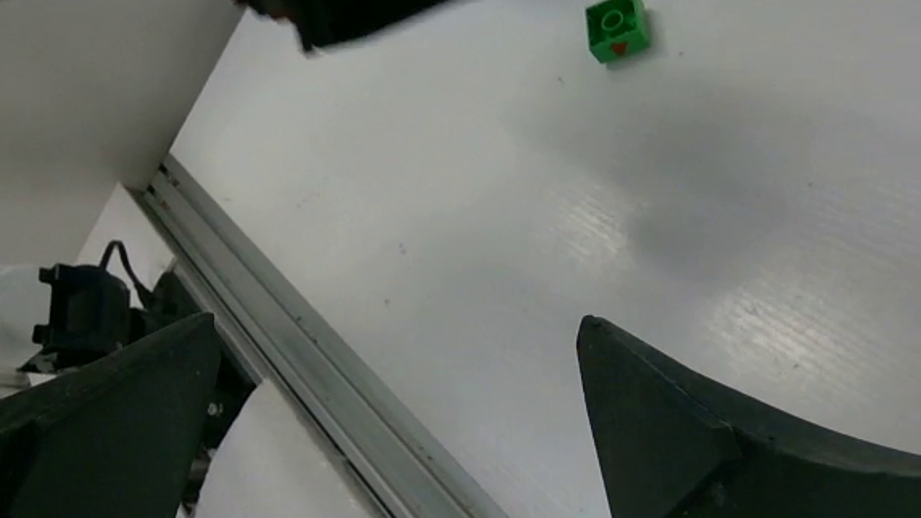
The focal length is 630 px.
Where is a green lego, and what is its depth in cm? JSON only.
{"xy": [619, 21], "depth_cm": 38.4}
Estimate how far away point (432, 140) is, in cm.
47.4
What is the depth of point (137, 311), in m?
0.531
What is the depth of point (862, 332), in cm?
28.0
